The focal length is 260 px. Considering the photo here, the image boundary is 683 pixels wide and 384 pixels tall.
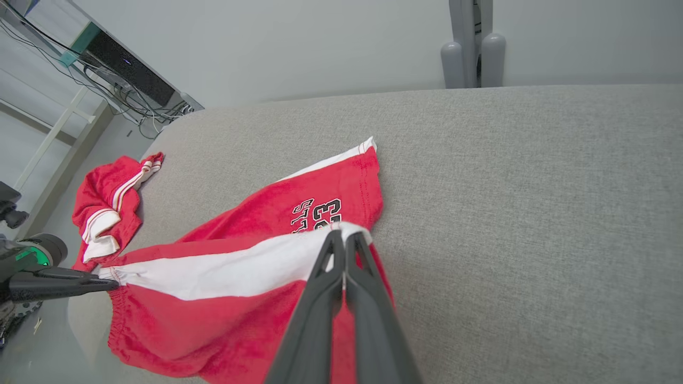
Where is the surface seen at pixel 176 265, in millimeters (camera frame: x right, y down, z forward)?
(-167, 76, 267)

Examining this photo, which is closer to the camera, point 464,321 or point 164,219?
point 464,321

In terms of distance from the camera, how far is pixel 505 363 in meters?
0.174

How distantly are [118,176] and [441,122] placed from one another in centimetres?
57.2

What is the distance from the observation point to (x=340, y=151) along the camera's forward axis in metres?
0.335

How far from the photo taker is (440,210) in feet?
0.813

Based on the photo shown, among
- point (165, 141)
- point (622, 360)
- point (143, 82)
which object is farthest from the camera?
point (143, 82)

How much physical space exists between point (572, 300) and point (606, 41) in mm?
454

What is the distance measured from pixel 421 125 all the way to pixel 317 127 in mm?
148

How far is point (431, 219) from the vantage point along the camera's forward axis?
0.807 ft

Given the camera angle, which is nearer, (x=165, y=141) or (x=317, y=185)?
(x=317, y=185)

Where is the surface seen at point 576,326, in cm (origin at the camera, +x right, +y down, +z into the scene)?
(16.1, 9.1, 17.0)

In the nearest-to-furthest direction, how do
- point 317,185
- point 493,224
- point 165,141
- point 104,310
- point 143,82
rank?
point 493,224, point 317,185, point 104,310, point 165,141, point 143,82

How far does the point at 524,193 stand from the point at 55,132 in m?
2.389

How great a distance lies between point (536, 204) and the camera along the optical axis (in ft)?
0.727

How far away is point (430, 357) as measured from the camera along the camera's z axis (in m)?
0.190

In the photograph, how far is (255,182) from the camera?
1.208ft

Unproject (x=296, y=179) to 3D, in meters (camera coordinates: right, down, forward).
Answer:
(-0.049, -0.014, 0.309)

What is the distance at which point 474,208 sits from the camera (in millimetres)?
238

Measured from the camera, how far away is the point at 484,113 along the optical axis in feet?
0.907

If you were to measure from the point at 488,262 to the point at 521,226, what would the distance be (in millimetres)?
43

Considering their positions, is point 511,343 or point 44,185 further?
point 44,185

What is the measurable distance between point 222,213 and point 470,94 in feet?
1.087
